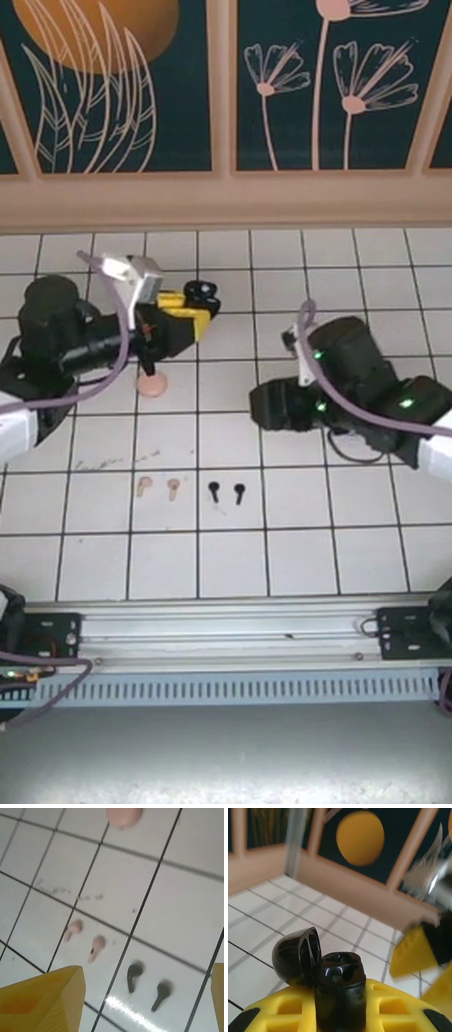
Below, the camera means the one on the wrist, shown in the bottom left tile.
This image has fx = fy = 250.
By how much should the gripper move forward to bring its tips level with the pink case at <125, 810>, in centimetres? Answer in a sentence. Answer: The gripper's remaining advance to be level with the pink case at <125, 810> is 27.5 centimetres.
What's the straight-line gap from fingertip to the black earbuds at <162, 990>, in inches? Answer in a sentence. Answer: From the end effector fingertips to the black earbuds at <162, 990> it is 7.7 inches.
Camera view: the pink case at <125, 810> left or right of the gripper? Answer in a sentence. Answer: To center on the pink case at <125, 810>, the arm must translate left.
